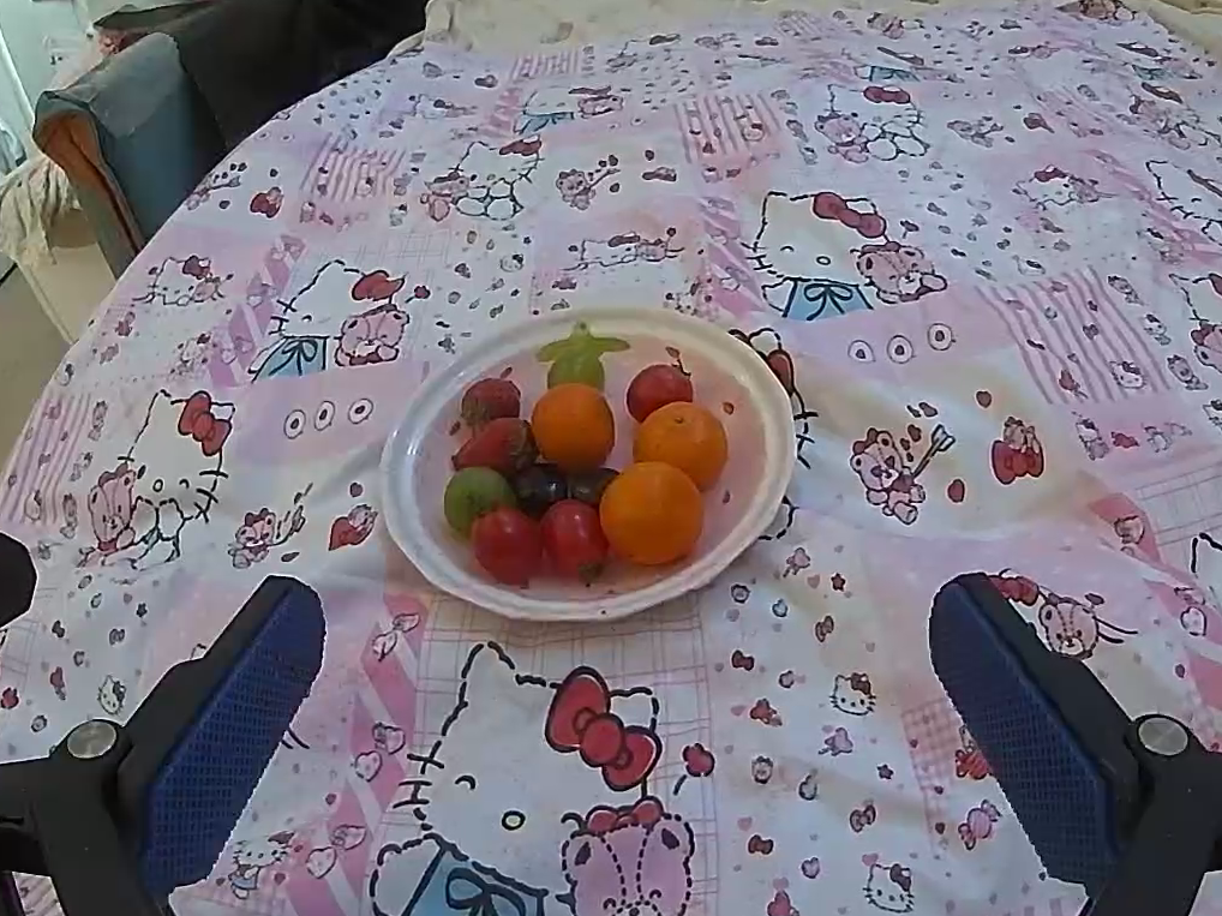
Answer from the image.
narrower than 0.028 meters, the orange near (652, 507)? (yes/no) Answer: No
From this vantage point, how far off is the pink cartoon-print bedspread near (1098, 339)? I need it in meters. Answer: 0.338 meters
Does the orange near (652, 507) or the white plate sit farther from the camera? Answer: The white plate
